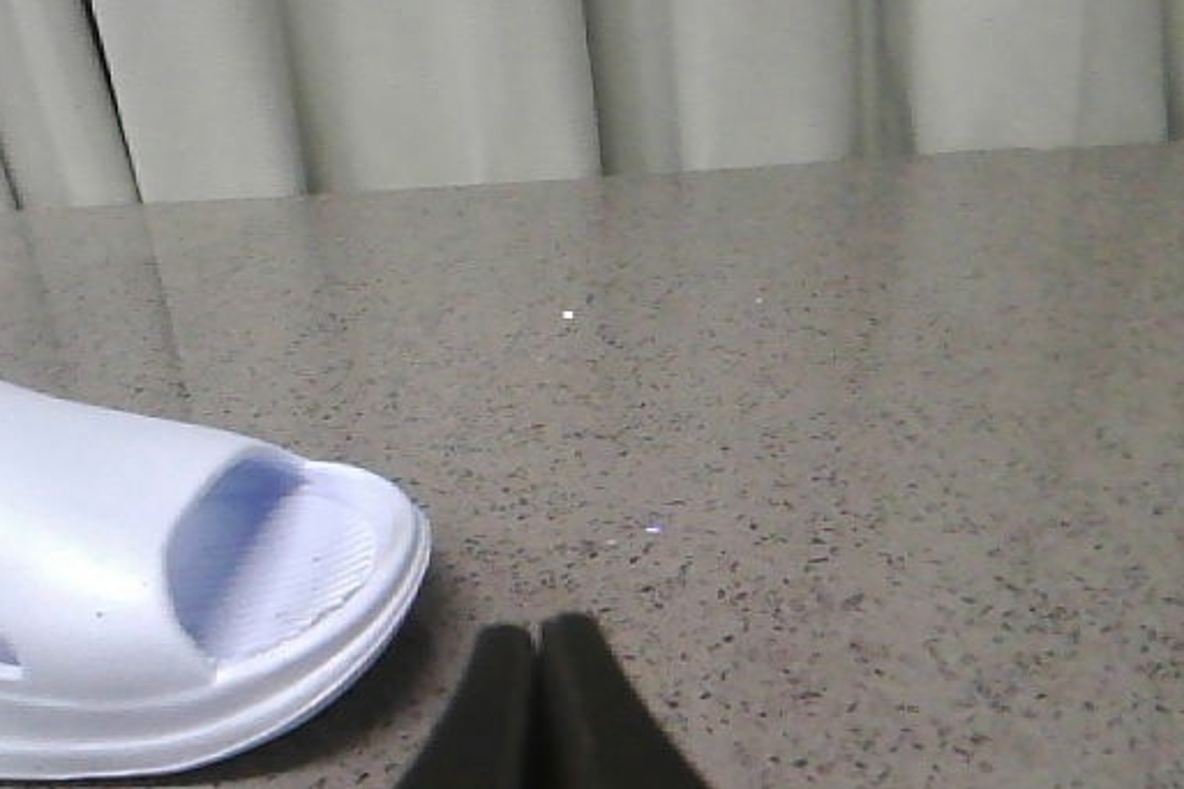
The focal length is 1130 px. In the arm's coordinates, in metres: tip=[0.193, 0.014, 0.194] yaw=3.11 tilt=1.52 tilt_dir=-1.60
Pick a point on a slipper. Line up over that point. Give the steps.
Slipper: at (51, 589)
Where the gripper would land: below the image
Gap right in the image ~ -0.098 m
Gap up in the image ~ 0.096 m
Image right, in the arm's axes = (cos(yaw), sin(yaw)) = (cos(3.11), sin(3.11)) = (-1.000, 0.032)
Image up, in the arm's axes = (-sin(yaw), cos(yaw)) = (-0.032, -1.000)
Move = gap right * image right + gap up * image up = -0.098 * (-1.000, 0.032) + 0.096 * (-0.032, -1.000) = (0.095, -0.099) m
Target = tip + move = (0.193, 0.014) + (0.095, -0.099) = (0.288, -0.085) m
Length of the move = sqrt(0.095**2 + (-0.099)**2) = 0.137 m
Lined up to begin with (within 0.02 m)? 0.137 >= 0.02, so no
